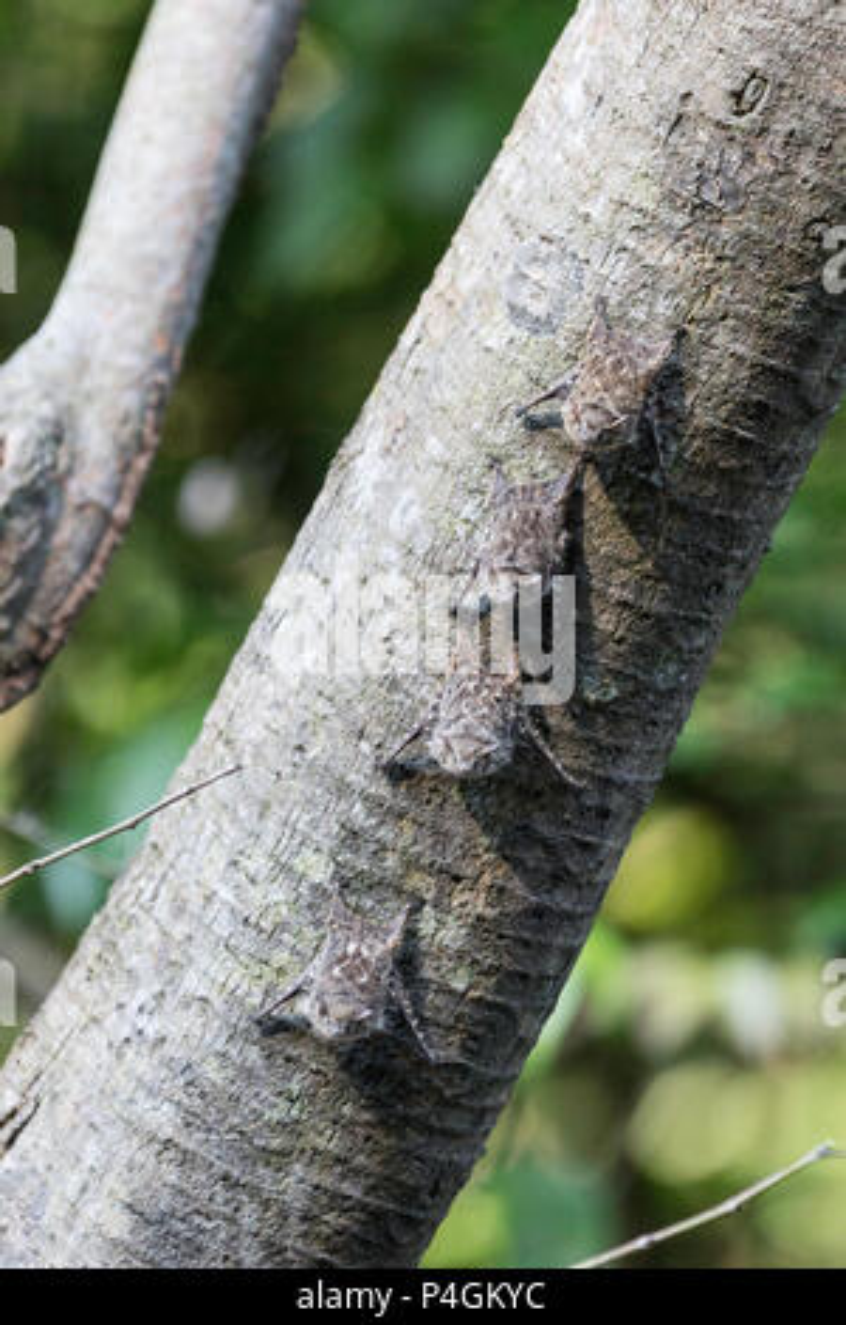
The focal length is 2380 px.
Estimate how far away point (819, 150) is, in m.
0.647
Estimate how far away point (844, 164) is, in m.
0.648
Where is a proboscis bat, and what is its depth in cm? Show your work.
Pixel: (348, 985)
Edge pixels: (263, 1033), (410, 911)
Size in pixels = √((410 - 263)² + (1033 - 911)²) = 191 px
Actual size ≈ 5.5 cm
Distance = focal length × actual size / size in pixels = 2380 × 5.5 / 191 = 68.5 cm
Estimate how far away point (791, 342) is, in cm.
66.3
